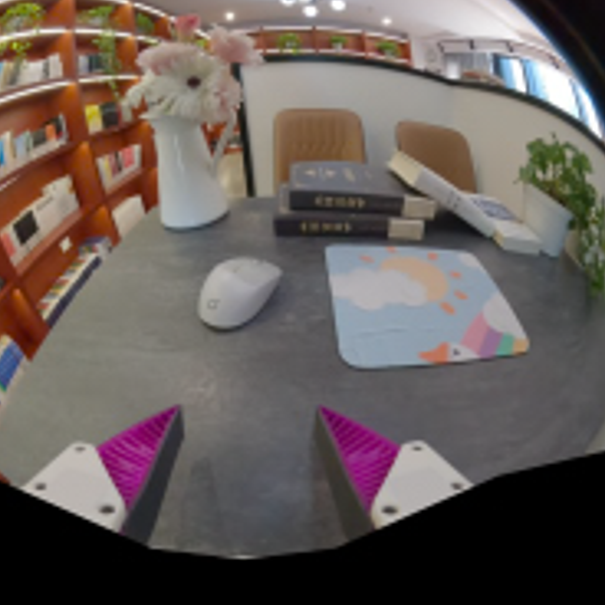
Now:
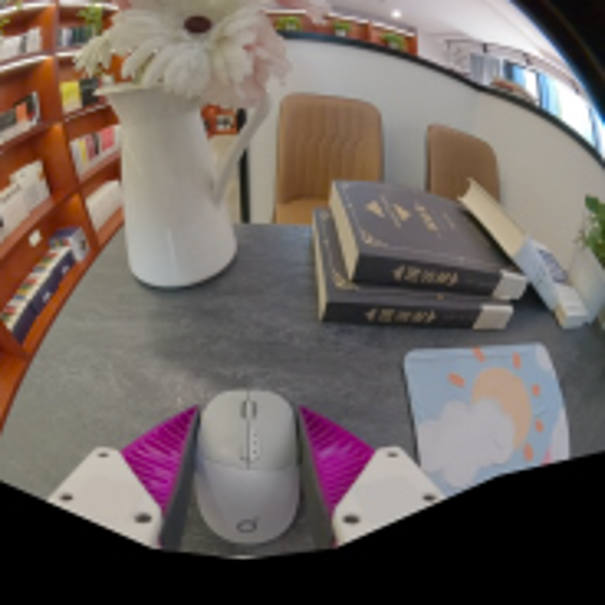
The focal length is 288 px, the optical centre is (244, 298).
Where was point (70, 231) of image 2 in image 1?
[98, 239]
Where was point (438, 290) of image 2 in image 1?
[353, 211]
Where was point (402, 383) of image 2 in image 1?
[323, 258]
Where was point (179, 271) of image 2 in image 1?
[192, 216]
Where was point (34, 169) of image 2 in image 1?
[64, 183]
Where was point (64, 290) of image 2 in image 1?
hidden
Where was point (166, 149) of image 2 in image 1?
[183, 147]
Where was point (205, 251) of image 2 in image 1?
[207, 205]
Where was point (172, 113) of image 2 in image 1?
[185, 128]
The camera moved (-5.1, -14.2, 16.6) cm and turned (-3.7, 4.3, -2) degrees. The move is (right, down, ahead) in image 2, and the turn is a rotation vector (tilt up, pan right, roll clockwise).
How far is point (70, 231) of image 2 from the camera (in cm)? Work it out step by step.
Same point in image 1: (98, 239)
Lens distortion: too large to triangulate
Estimated depth ≈ 146.2 cm
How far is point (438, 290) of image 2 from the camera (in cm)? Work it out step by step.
Same point in image 1: (353, 211)
Lens distortion: too large to triangulate
Estimated depth ≈ 23.0 cm
